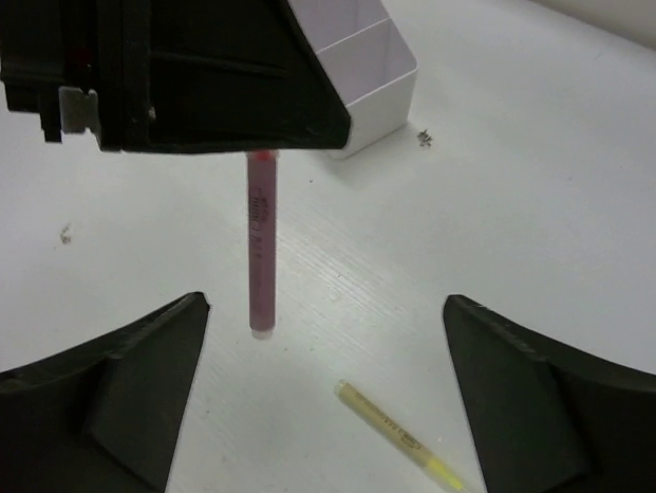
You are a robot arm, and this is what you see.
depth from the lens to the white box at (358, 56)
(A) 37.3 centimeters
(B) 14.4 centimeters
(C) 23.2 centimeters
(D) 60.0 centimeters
(A) 37.3 centimeters
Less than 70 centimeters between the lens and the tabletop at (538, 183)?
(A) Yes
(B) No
(A) Yes
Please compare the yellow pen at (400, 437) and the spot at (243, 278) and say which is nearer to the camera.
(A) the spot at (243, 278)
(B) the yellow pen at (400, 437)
(B) the yellow pen at (400, 437)
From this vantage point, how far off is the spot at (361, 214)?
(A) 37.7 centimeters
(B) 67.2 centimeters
(A) 37.7 centimeters
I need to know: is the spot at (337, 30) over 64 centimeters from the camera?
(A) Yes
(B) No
(B) No
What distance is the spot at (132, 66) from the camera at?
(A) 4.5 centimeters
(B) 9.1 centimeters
(B) 9.1 centimeters
